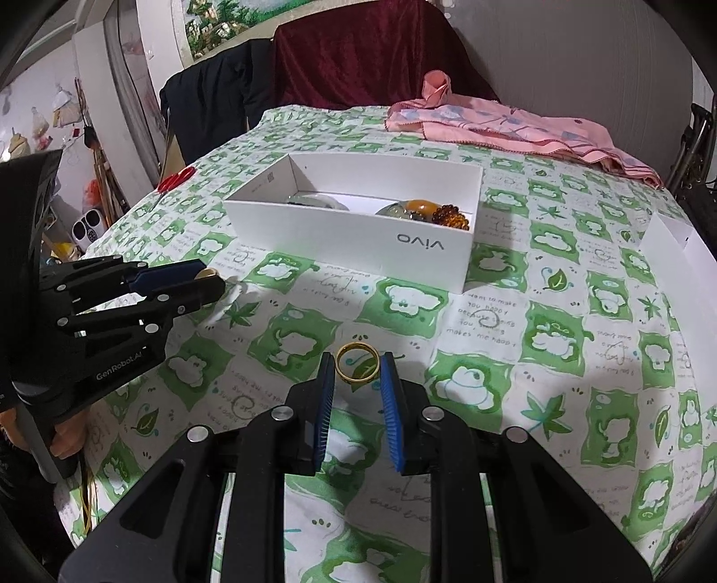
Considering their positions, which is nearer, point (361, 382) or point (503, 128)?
point (361, 382)

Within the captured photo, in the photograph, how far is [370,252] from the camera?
0.17 metres

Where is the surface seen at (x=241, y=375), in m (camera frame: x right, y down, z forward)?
(-0.064, 0.045, 0.139)

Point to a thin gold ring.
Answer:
[359, 362]

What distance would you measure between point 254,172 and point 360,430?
360mm

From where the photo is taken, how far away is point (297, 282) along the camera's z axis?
0.18 m

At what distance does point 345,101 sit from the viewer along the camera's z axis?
0.55m

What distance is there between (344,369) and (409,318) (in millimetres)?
46

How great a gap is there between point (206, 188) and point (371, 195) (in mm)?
267

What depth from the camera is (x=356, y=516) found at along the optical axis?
0.09m

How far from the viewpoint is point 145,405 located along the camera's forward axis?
12.6 centimetres

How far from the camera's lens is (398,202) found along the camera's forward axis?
9.27 inches

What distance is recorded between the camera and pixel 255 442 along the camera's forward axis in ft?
0.21

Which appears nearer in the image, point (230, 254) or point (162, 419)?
point (162, 419)

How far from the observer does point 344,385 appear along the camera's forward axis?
0.13 meters

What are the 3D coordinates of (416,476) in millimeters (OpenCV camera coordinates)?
(26, 77, 96)

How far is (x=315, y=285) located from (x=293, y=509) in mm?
133

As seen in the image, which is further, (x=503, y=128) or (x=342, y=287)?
(x=503, y=128)
